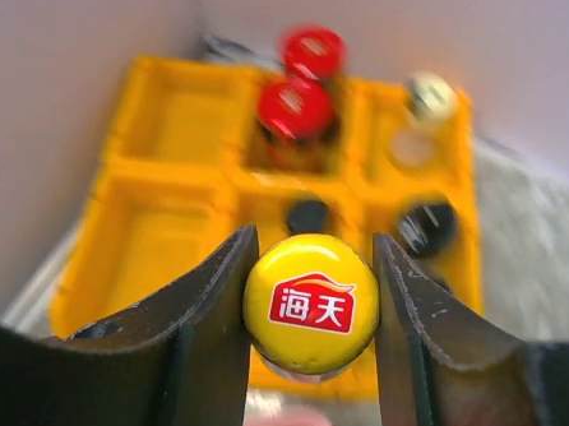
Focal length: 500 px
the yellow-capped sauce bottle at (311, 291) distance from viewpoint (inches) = 4
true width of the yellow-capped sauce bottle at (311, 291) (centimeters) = 3
